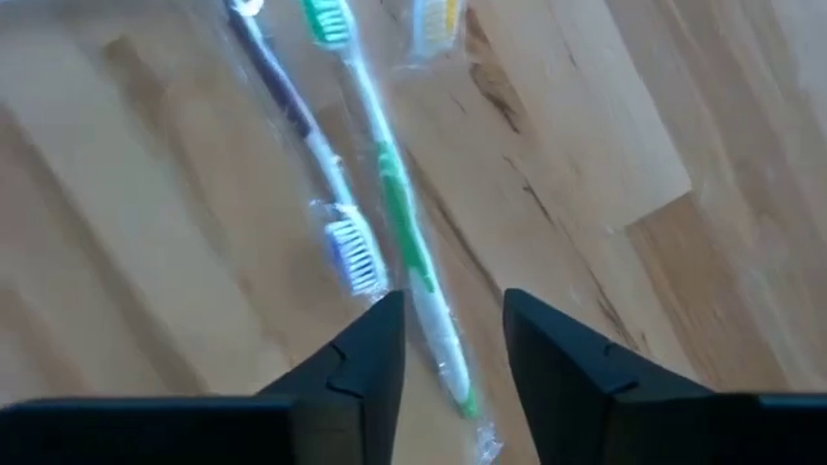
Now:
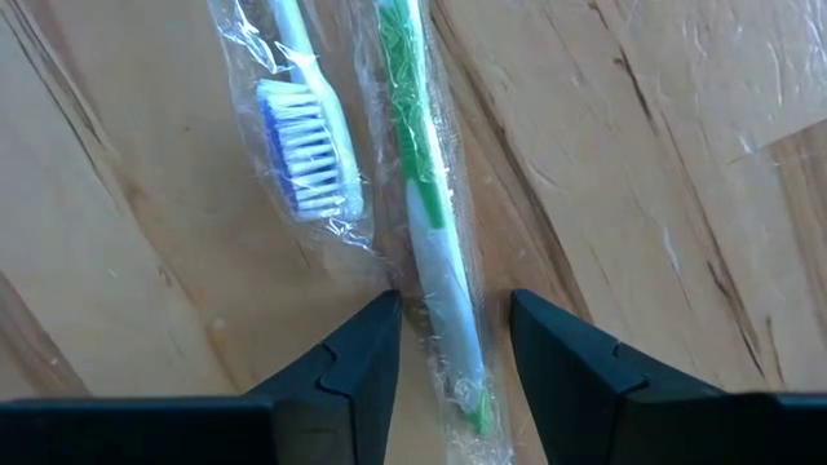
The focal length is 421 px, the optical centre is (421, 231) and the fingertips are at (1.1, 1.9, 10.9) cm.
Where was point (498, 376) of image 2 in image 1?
[476, 381]
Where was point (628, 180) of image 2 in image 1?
[540, 253]
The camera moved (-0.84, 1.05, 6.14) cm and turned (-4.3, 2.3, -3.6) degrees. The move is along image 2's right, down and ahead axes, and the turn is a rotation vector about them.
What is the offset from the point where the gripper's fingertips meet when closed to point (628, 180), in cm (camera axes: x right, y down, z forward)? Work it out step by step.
Same point in image 1: (540, 253)
Lens distortion: small
Without the rotation = (540, 253) rotated by (4.3, -2.3, 3.6) degrees = (521, 228)
Disparity in x = 521 - 628 = -107 px
Pixels from centre = 521 - 421 = 100 px
Depth = (focal length × move right - pixels from centre × move ahead) / disparity = (421 × (-0.84) - 100 × 6.14) / (-107) = (-353.64 - 614) / (-107) = -967.64 / (-107) = 9.0 cm
Right of the camera = (x - centre x) × depth / focal length = (628 - 421) × 9.0 / 421 = 4.4 cm
Down from the camera = (y - centre y) × depth / focal length = (180 - 231) × 9.0 / 421 = -1.1 cm
Offset = (right, down, depth) - fingertips = (4.4, -1.1, 9.0) - (1.1, 1.9, 10.9) = (3.3, -3.0, -1.9) cm
Between the fingers? no
